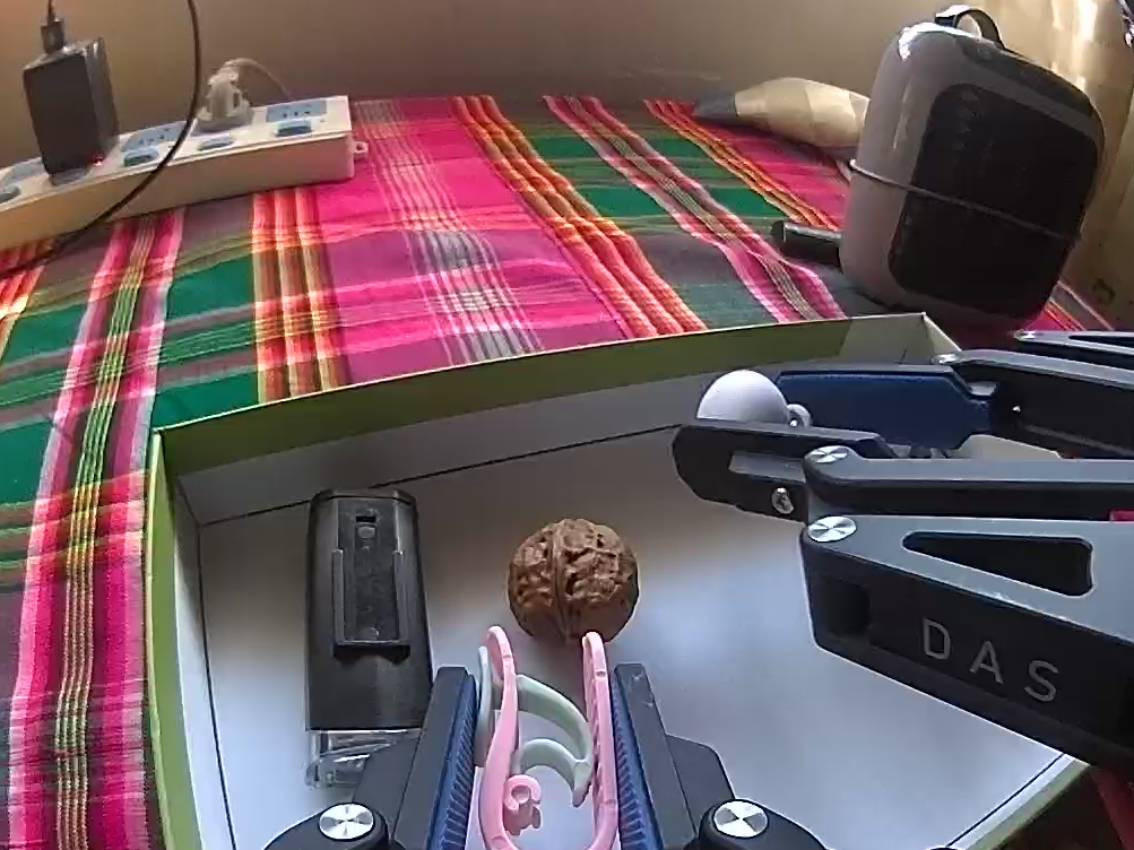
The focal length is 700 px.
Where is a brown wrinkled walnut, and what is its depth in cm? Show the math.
Position in the image: (571, 580)
Edges: (508, 580), (637, 580)
Size in pixels = 637 - 508 = 129 px
Real size ≈ 2.7 cm
Depth = focal length · real size / size in pixels = 700 · 2.7 / 129 = 14.7 cm
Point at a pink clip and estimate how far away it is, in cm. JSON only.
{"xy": [509, 799], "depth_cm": 10.4}
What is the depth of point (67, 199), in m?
0.265
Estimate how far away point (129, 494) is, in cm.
17.3
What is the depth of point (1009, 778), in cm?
13.9
